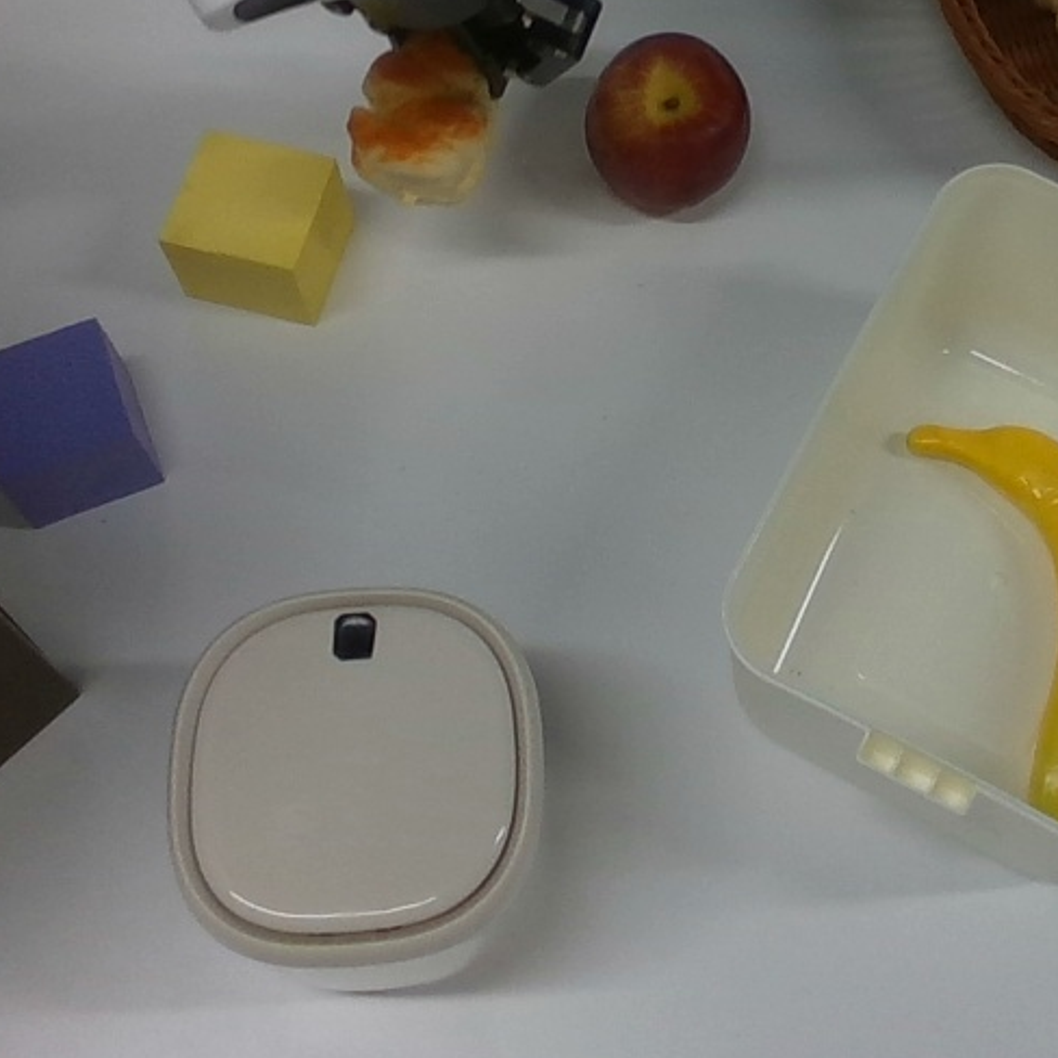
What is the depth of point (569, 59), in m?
0.78
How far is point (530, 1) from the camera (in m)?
0.76
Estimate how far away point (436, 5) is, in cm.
71.1
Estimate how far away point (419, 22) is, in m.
0.73
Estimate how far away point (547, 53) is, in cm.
77.6
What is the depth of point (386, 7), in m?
0.72
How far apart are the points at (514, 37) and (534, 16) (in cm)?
5.3
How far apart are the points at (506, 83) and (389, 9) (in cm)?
13.7
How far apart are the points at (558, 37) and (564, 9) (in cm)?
1.2
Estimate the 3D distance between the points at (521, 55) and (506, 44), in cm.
1.0
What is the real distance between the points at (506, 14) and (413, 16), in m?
0.05
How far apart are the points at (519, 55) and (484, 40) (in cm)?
2.6
